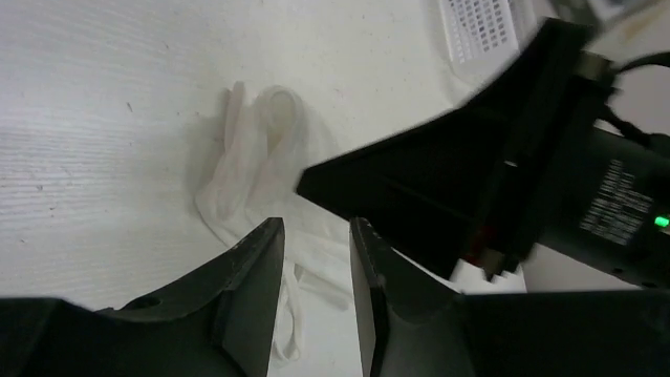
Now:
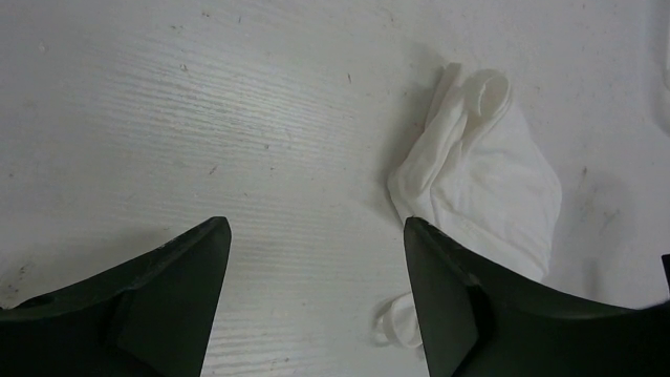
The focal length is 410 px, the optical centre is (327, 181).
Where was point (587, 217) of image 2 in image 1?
hidden
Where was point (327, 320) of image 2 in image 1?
hidden
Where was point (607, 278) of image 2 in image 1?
hidden
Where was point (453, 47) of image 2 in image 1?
[240, 65]
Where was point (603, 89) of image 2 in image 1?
[399, 84]
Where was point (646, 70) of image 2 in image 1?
[433, 64]
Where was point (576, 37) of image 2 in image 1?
[362, 43]
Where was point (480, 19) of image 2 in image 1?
[263, 37]
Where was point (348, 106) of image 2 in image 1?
[134, 133]
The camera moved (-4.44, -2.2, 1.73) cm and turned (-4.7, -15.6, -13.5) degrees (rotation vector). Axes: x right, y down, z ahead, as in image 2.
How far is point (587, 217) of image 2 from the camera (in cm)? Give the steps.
In image 1: hidden, so can't triangulate
Depth ≈ 40.9 cm
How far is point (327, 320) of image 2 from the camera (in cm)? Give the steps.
In image 1: hidden, so can't triangulate
Depth ≈ 22.1 cm
